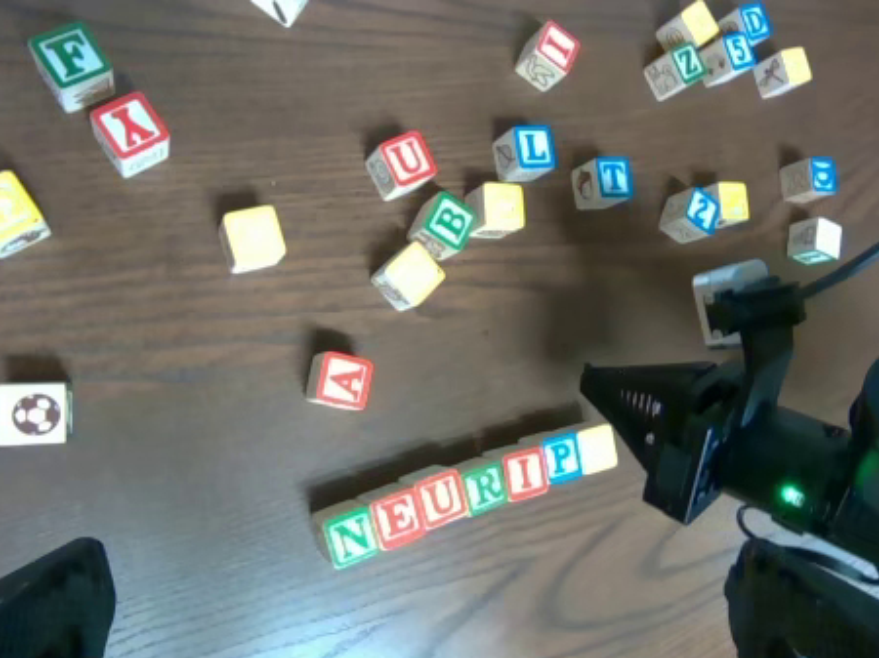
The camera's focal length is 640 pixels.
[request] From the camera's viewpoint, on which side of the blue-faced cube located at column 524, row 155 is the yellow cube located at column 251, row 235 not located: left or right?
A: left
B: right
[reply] B
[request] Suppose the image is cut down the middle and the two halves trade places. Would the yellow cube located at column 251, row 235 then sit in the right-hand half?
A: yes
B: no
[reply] A
